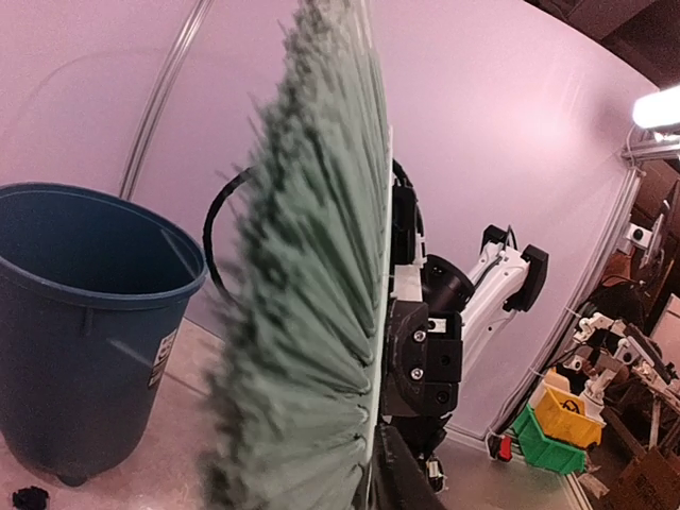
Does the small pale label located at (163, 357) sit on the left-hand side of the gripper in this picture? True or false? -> True.
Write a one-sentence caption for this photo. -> A green bristled brush fills the middle of a robot workspace, with robot arms and containers around it.
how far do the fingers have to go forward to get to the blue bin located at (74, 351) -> About 11 centimeters.
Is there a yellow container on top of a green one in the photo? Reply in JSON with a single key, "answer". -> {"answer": "yes"}
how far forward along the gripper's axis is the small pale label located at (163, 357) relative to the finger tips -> About 18 centimeters.
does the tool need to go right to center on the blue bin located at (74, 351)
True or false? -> False.
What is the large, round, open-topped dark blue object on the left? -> A plastic bin
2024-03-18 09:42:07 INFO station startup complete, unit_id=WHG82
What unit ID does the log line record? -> The log line records the unit ID WHG82.
